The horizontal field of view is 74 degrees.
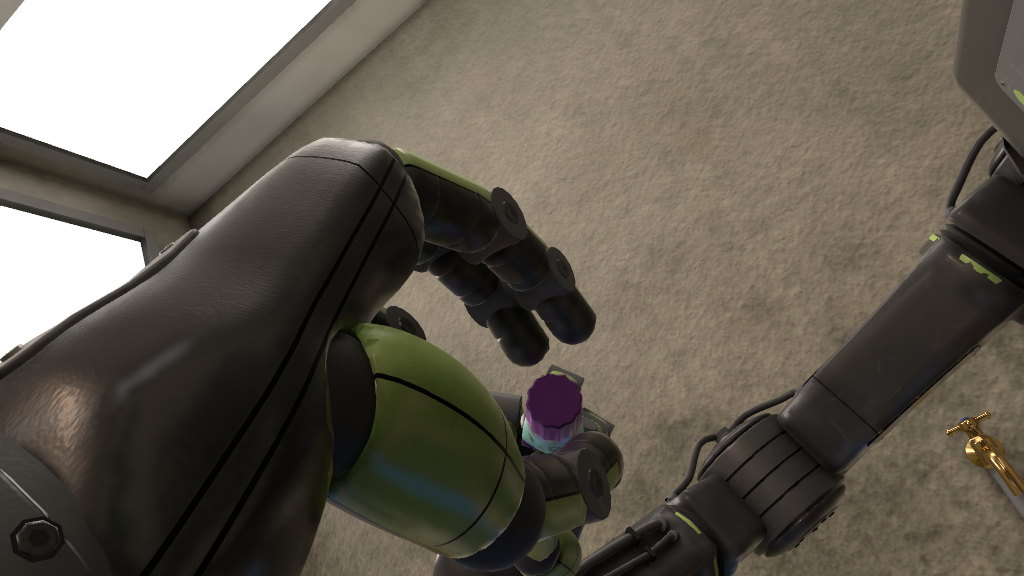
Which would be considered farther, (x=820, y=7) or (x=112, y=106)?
(x=112, y=106)

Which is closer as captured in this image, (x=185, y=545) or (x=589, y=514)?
(x=185, y=545)

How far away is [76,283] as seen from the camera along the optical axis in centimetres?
188.0

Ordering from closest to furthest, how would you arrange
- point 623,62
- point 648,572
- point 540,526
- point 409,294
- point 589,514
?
point 540,526
point 589,514
point 648,572
point 623,62
point 409,294

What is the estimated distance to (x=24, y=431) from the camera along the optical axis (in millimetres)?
70

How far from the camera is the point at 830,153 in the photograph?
138.3cm

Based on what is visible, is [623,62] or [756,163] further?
[623,62]

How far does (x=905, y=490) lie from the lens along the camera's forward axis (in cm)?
121.0

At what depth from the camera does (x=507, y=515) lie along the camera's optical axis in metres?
0.119

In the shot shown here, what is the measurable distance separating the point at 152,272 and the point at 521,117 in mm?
1743

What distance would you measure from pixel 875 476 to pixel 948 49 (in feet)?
2.720

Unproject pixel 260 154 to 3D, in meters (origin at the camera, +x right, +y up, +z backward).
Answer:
(-0.844, 0.448, -2.278)

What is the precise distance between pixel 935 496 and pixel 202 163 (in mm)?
2181

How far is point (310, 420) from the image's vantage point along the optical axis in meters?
0.086

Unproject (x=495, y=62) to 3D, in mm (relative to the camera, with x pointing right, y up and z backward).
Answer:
(-45, 618, -1859)

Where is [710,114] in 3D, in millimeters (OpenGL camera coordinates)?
(446, 390, -1526)

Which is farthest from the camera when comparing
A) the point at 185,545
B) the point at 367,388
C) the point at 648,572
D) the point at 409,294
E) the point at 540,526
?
the point at 409,294

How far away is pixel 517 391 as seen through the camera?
1630 millimetres

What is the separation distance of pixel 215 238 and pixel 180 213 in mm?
2550

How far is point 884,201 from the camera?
4.321ft

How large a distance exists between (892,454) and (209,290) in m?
1.387

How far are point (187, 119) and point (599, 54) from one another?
1248mm

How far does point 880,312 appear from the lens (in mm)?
484
